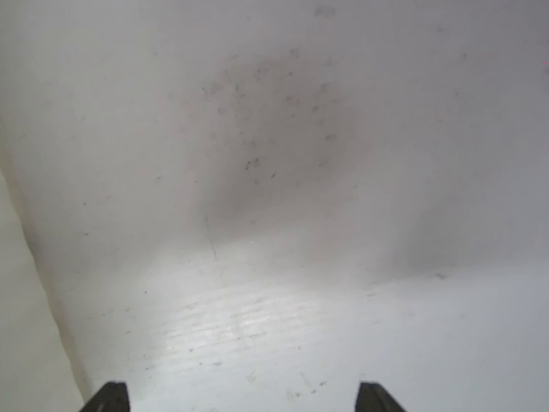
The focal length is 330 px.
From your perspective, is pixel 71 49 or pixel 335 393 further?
pixel 335 393

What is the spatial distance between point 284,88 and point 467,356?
4.60 inches

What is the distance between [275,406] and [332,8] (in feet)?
0.470

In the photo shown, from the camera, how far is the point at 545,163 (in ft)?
0.402

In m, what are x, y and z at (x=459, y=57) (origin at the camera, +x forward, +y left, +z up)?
(0.115, -0.057, 0.044)

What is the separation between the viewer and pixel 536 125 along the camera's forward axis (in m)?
0.120

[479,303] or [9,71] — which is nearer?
[9,71]

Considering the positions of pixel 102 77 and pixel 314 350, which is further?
pixel 314 350

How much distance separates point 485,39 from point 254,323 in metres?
0.120

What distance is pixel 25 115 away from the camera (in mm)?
114

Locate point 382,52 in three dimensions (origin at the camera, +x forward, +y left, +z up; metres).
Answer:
(0.114, -0.034, 0.046)

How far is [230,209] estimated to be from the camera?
0.406 ft

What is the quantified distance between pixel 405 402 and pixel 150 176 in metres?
0.132

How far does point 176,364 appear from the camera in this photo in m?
0.137

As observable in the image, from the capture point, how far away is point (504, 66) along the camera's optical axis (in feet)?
0.381

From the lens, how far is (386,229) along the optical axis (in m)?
0.126

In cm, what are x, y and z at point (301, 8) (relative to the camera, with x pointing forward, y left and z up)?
(11.1, -0.8, 5.9)

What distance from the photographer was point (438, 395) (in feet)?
0.462

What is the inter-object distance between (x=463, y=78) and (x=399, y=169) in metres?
0.032

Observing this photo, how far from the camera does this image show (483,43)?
0.375ft

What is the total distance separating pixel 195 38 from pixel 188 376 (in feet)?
0.411
